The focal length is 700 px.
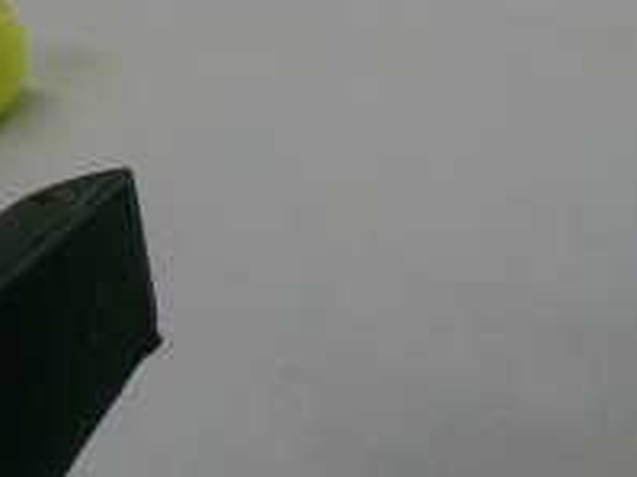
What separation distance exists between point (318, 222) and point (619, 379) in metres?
0.097

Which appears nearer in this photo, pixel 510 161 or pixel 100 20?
pixel 510 161

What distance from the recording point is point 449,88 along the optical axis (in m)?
0.247

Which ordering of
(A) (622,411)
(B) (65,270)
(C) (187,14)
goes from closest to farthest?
(B) (65,270) < (A) (622,411) < (C) (187,14)

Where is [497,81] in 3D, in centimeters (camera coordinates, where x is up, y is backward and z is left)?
(5.7, -24.4, -6.5)

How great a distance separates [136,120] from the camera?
0.900ft

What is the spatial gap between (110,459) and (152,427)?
10 mm

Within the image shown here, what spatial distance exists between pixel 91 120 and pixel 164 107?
0.028 metres

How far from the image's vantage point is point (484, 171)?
208 millimetres

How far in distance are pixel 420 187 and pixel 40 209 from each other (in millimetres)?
140

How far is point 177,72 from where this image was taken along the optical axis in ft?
0.976

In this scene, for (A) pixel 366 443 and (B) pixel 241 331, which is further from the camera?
(B) pixel 241 331

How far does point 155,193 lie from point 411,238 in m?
0.090

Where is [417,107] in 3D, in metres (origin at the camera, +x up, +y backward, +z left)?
(0.046, -0.242, -0.035)

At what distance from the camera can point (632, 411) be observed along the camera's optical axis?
0.140 metres

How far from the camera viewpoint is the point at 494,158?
0.212m

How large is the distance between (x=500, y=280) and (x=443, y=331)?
21mm

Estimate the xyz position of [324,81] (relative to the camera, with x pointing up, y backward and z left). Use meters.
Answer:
(0.060, -0.268, -0.003)

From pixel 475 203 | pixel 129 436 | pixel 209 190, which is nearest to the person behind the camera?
pixel 129 436

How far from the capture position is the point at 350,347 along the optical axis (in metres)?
0.172

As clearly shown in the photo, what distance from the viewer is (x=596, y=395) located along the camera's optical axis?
145 millimetres

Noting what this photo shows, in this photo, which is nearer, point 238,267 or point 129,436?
point 129,436

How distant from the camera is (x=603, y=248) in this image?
174 millimetres
